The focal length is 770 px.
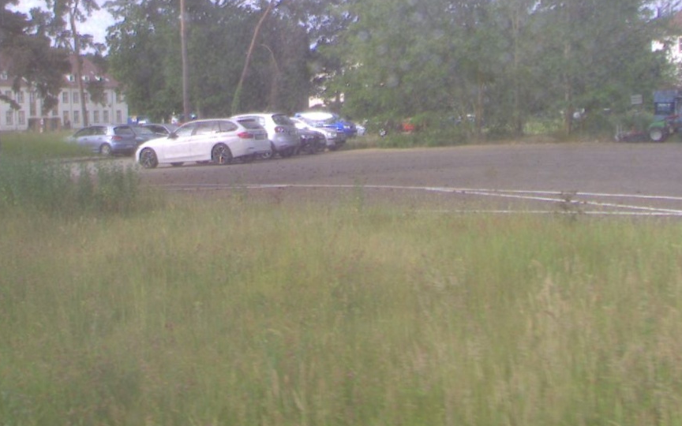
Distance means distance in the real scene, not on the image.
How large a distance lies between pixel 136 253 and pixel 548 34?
2175 cm

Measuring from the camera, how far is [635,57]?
29564 mm

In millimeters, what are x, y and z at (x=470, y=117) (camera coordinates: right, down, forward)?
(4551, -3320, 28305)

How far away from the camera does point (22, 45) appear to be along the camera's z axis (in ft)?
124

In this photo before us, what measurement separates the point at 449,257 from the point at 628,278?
1254 millimetres

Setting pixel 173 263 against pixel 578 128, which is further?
pixel 578 128

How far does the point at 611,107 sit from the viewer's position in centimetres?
2792

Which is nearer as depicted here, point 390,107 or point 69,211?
point 69,211

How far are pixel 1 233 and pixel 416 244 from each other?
4175mm

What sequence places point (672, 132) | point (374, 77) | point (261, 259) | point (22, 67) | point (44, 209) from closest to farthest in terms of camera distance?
1. point (261, 259)
2. point (44, 209)
3. point (672, 132)
4. point (374, 77)
5. point (22, 67)

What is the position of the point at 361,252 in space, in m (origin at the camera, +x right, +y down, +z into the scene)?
(0.15, 0.30, 6.36)

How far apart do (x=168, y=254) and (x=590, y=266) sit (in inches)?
121

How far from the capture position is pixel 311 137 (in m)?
28.5

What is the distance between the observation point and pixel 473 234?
640cm

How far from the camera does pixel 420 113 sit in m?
31.5

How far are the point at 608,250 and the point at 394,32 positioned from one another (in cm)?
2357

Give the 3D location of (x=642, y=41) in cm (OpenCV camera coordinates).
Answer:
(1091, -608, 2935)

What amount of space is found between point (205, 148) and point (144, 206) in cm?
1506

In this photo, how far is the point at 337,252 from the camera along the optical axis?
637 centimetres

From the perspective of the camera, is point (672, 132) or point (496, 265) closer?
point (496, 265)

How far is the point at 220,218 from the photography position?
25.1 ft

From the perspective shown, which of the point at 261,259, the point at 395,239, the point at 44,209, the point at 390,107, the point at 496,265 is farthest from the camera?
the point at 390,107

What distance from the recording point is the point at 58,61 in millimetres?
37102
